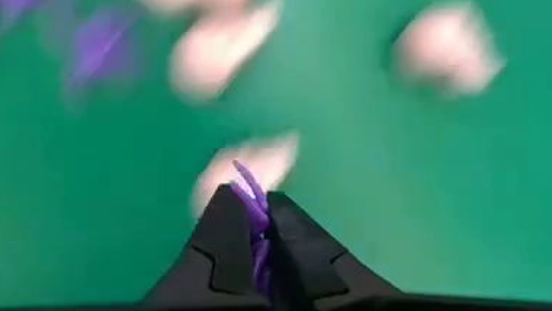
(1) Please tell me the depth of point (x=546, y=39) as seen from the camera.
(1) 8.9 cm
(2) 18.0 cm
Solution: 2
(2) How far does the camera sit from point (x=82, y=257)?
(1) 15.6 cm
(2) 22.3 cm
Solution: 1
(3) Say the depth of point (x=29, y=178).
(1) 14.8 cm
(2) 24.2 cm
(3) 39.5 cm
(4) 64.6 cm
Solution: 1
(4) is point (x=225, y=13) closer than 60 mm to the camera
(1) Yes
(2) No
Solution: 2
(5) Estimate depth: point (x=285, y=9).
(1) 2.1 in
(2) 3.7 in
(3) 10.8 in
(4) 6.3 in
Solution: 4
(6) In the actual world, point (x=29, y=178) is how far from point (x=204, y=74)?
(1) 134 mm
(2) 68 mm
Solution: 2
